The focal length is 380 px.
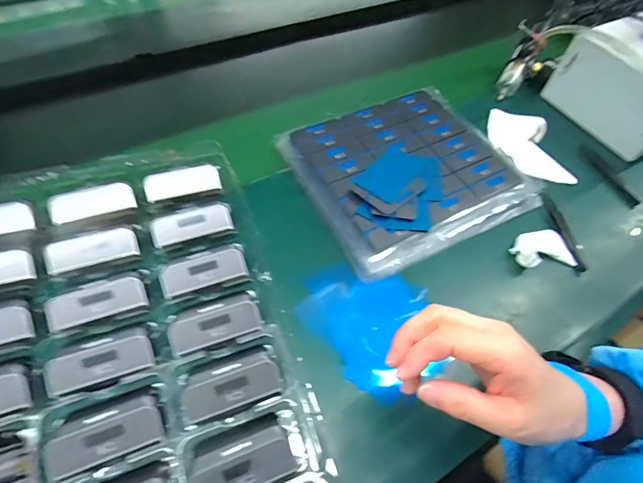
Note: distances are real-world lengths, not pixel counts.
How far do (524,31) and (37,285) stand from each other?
0.74 metres

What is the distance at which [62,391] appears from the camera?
309 mm

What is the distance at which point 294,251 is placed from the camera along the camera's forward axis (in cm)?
40.8

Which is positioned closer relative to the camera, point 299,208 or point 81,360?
point 81,360

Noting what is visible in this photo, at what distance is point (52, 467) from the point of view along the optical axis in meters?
0.28

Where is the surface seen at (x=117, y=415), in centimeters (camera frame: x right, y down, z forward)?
(-15.2, 13.0, 29.0)

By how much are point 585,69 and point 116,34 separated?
1.48 metres

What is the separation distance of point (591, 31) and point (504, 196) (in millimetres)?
255

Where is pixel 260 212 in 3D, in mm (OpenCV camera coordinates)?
(-69, -33, 440)

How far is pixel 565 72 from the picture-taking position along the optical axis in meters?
0.55

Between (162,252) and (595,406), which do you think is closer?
(595,406)

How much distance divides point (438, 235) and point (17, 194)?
0.44 meters

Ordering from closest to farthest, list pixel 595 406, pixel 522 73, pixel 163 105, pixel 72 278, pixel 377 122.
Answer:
pixel 595 406 < pixel 72 278 < pixel 377 122 < pixel 522 73 < pixel 163 105

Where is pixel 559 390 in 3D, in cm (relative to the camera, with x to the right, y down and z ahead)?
(14.5, 9.1, 22.2)

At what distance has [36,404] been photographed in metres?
0.30

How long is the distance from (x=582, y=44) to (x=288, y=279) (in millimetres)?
510

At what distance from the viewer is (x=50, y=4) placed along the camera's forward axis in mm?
1224

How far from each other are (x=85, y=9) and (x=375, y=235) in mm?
1423

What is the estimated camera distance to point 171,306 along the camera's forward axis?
353 millimetres

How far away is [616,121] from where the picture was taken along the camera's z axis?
52.3 cm

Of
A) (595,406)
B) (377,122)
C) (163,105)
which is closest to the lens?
(595,406)

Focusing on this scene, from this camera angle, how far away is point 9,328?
329 mm

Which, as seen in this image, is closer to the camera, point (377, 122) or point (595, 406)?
point (595, 406)
